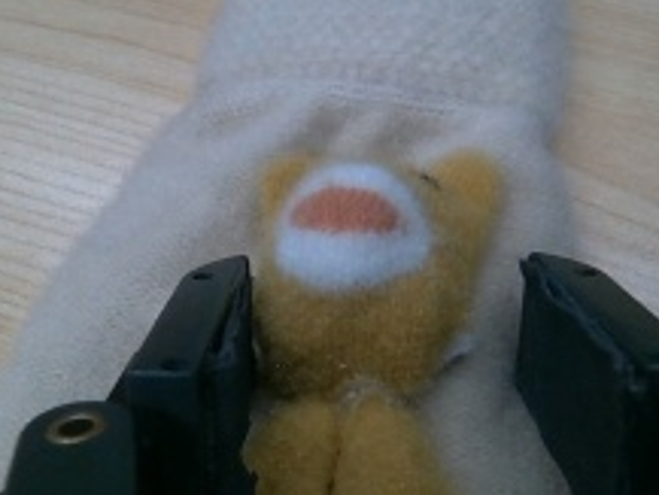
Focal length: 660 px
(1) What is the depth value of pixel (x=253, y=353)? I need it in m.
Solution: 0.090
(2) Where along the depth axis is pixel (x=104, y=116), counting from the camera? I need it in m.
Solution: 0.153
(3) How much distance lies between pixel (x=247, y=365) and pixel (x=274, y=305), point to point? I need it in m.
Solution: 0.009
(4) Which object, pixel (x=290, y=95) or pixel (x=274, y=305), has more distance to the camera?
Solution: pixel (x=290, y=95)
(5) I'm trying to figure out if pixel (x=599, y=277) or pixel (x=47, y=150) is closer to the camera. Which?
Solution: pixel (x=599, y=277)
